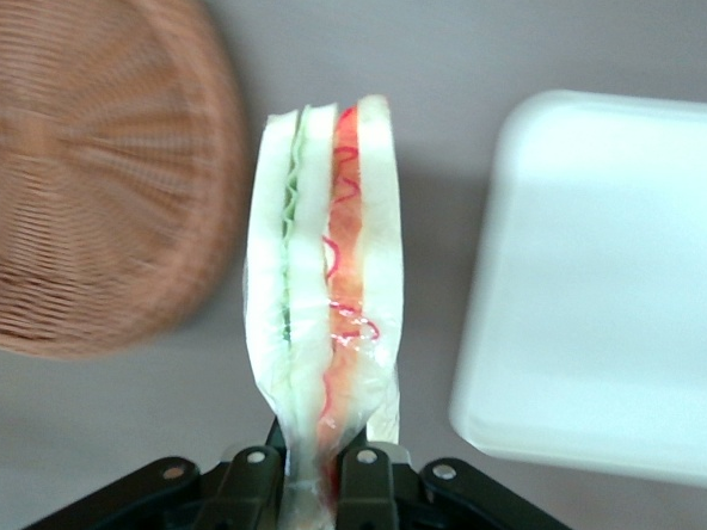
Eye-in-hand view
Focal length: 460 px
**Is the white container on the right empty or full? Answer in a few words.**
It looks empty.

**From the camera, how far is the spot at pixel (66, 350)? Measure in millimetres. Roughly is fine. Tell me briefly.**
318 millimeters.

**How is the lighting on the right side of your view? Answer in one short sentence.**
It is very bright there, with the pale surfaces looking washed out.

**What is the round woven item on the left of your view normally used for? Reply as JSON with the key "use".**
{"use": "holding or serving items such as bread or fruit"}

